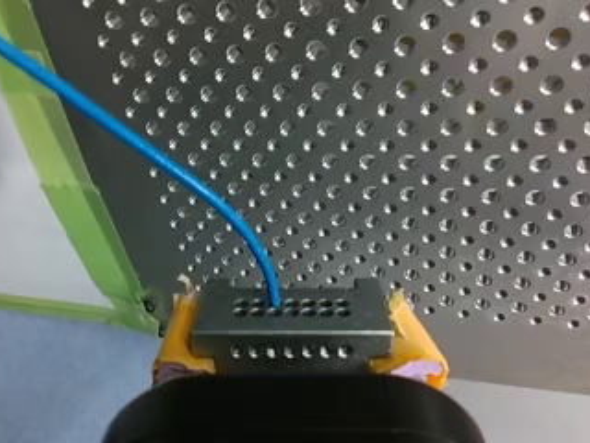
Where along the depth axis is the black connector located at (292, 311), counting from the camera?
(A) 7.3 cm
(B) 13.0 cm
B
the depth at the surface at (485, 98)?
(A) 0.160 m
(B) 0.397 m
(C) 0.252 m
C
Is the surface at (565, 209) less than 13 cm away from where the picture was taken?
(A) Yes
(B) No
B
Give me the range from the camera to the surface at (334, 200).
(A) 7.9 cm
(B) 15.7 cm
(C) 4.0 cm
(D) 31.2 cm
D
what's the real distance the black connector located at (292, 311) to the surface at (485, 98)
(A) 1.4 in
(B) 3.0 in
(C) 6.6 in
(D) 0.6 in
C
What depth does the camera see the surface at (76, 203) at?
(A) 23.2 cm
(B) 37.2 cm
B
